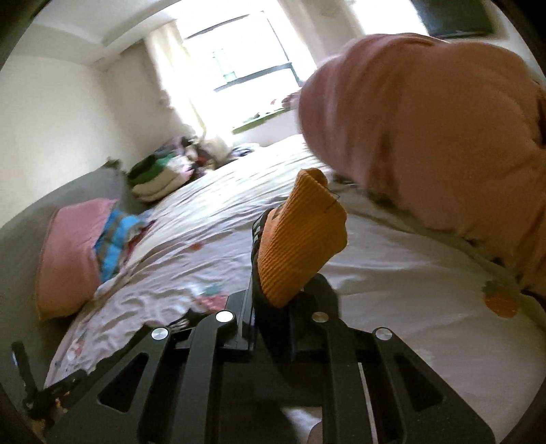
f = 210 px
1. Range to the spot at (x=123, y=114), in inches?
80.0
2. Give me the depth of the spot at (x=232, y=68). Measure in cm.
261.1
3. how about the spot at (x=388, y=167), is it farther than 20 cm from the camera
Yes.
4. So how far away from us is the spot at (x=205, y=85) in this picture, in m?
2.030
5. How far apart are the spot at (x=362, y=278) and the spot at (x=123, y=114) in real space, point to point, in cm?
319.7
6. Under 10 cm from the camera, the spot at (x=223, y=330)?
Yes.
